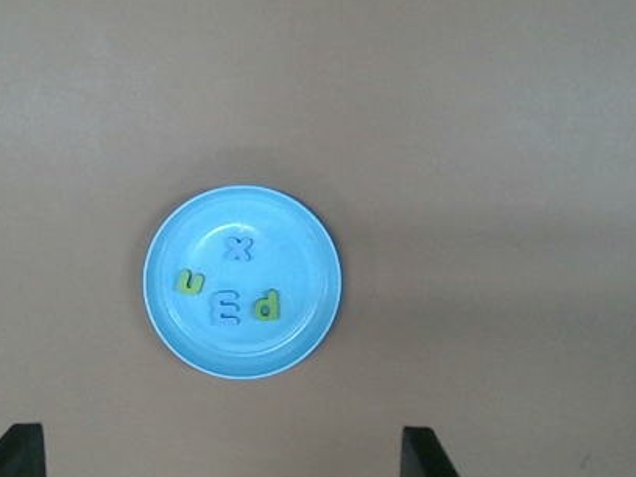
Q1. What's the distance from my viewpoint to the spot at pixel [122, 335], in millimeters? Roughly is fine.
A1. I'd estimate 623 mm.

Q2. Can you measure the spot at pixel [448, 156] to the spot at pixel [60, 445], in millimeters? Roughly is fine.
A2. Approximately 515 mm.

Q3. For this image, determine the depth of the spot at pixel [448, 156]. Answer in millimeters. Roughly is fine.
A3. 640 mm, roughly.

Q4. How much is the distance from the spot at pixel [211, 145] to the spot at pixel [476, 8], in millimeters? Roughly is fine.
A4. I'd say 302 mm.

